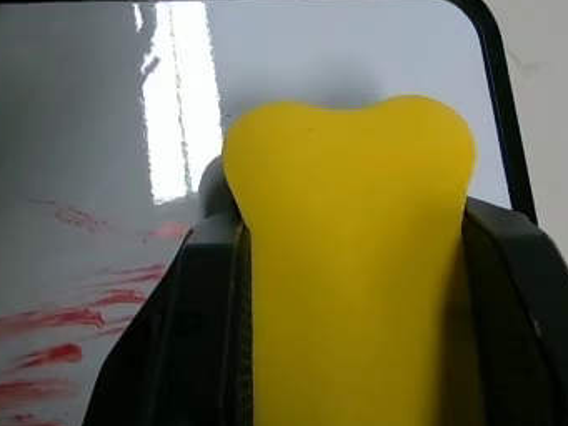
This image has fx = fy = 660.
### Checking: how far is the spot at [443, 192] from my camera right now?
The spot at [443, 192] is at a depth of 0.092 meters.

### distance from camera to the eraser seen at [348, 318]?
Along the camera's viewing axis, the eraser seen at [348, 318] is 0.087 meters out.

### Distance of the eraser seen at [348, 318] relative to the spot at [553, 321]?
From the spot at [553, 321] to the eraser seen at [348, 318] it is 0.027 meters.

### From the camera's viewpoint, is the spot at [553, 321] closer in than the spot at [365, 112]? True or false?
True

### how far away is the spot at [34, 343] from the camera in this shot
Judging by eye, the spot at [34, 343] is 0.097 meters from the camera.

